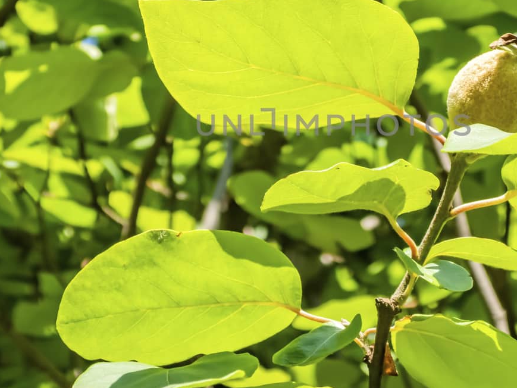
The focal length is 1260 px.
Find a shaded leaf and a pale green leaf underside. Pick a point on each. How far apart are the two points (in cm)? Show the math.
Shaded leaf: at (177, 297), depth ≈ 35.6 cm
Pale green leaf underside: at (283, 56), depth ≈ 34.4 cm
Offset across the image ≈ 7.4 cm
Depth offset = 35.6 − 34.4 = 1.2 cm
Straight-line distance = √(offset across the image² + depth offset²) = √(7.4² + 1.2²) = 7.5 cm
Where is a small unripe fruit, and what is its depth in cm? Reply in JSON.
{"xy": [500, 85], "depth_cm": 34.4}
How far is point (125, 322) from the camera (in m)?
0.35
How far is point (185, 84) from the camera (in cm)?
34.3
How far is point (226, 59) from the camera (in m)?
0.34
